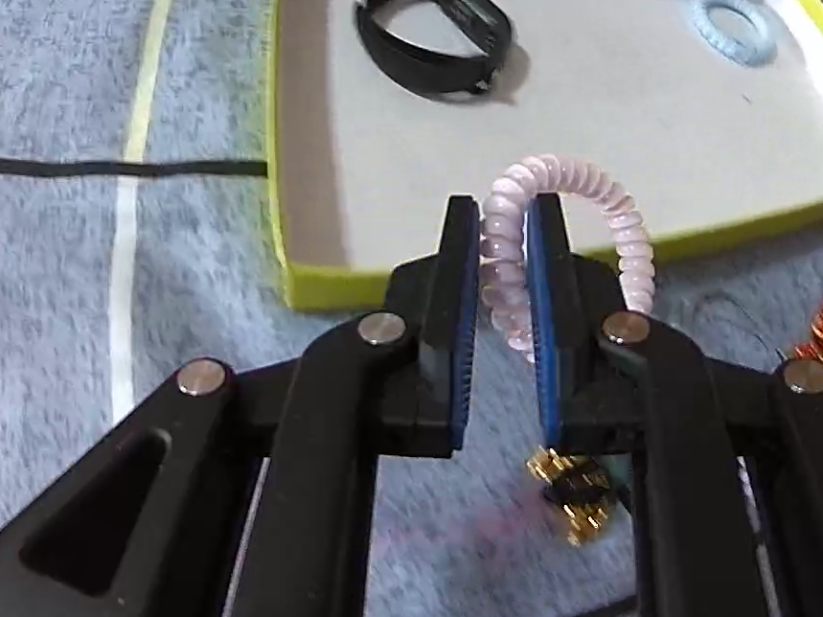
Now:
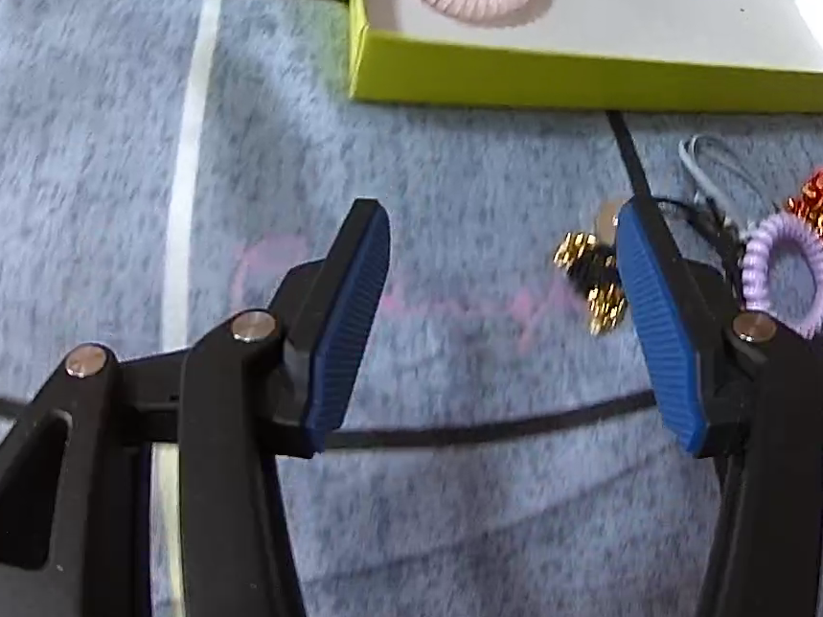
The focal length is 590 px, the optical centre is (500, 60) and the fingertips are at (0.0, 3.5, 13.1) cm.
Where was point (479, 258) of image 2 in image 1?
[445, 481]
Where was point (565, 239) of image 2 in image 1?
[540, 452]
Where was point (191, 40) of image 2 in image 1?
[108, 247]
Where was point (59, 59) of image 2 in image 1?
out of view
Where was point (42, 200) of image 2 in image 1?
out of view
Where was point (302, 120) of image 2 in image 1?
[238, 340]
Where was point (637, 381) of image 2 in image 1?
[620, 589]
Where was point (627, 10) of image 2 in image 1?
[612, 121]
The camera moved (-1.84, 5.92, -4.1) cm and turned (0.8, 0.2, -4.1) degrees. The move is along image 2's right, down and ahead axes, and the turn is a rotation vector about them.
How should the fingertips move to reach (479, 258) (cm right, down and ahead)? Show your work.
In image 1: (445, 481)
Lens distortion: too large to triangulate
Estimated depth: about 17.4 cm
Right of the camera: about -0.6 cm
Down from the camera: about 6.1 cm
From the fingertips = (right, down, depth) - fingertips = (-0.6, 6.1, 17.4) - (0.0, 3.5, 13.1) = (-0.6, 2.6, 4.3) cm
Between the fingers? no
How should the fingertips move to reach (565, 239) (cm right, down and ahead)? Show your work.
In image 1: (540, 452)
Lens distortion: too large to triangulate
Estimated depth: about 18.8 cm
Right of the camera: about 2.2 cm
Down from the camera: about 5.9 cm
From the fingertips = (right, down, depth) - fingertips = (2.2, 5.9, 18.8) - (0.0, 3.5, 13.1) = (2.2, 2.4, 5.7) cm
Between the fingers? no
